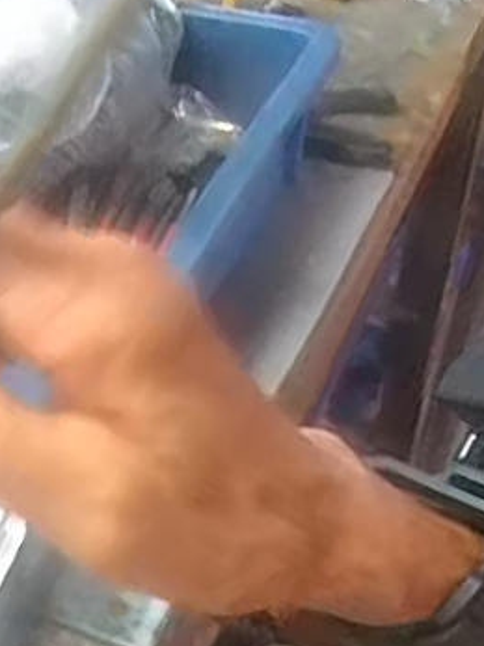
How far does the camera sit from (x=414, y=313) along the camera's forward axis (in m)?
1.228

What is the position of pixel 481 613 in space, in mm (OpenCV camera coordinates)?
(53, 65, 245)

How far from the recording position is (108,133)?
457mm

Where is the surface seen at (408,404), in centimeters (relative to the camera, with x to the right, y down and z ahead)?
(19.9, 9.9, 132.9)

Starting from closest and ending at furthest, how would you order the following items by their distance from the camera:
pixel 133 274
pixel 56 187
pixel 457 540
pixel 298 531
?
1. pixel 133 274
2. pixel 298 531
3. pixel 457 540
4. pixel 56 187

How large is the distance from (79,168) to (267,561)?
0.277 m

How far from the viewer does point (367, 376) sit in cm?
132.3

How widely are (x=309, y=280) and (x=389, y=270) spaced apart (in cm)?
66.1

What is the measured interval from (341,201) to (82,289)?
42.2 cm

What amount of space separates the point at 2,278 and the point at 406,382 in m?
1.153

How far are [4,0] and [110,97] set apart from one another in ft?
0.202

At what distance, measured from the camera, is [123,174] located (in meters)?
0.468

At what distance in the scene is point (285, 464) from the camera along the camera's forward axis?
8.24 inches

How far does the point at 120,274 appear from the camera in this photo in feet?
0.600

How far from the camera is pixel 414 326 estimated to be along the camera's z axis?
124.5 cm

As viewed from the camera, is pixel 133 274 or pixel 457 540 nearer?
pixel 133 274

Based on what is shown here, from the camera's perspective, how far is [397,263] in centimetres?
117.8

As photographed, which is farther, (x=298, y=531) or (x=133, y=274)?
(x=298, y=531)

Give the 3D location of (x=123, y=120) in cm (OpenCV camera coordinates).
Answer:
(-5.1, -8.6, 46.7)

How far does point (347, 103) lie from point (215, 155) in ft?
0.548

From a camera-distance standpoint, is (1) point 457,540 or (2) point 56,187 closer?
(1) point 457,540

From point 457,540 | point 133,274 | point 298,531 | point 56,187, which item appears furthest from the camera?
point 56,187

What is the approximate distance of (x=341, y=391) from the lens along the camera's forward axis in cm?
134.8
